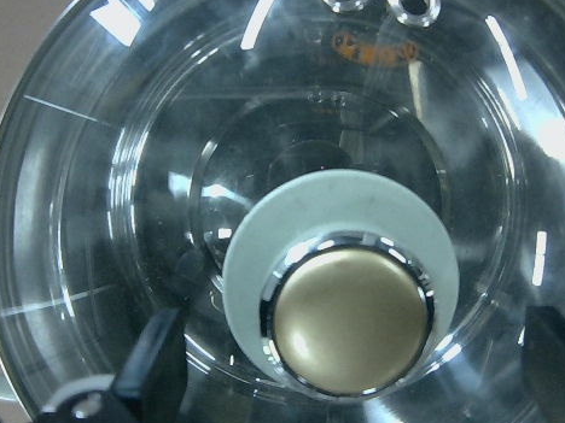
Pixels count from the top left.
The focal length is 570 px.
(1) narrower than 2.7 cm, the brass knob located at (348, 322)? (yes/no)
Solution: no
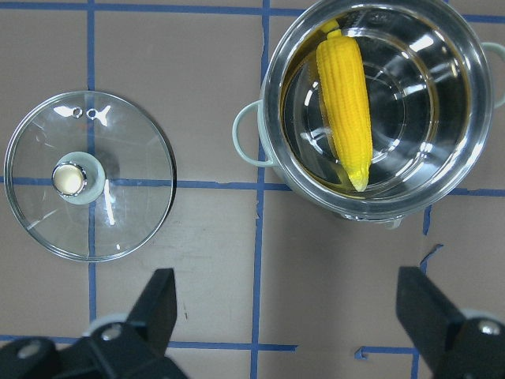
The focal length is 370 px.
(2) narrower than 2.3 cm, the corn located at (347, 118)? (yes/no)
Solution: no
